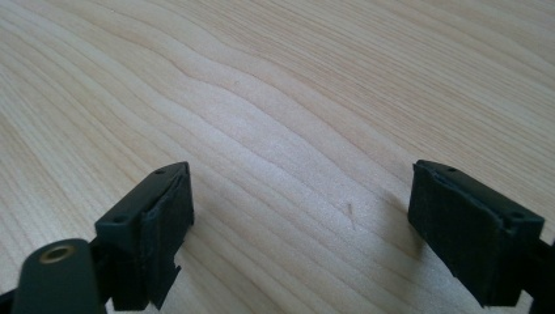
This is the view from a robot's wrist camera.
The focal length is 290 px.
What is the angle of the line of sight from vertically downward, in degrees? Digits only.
29
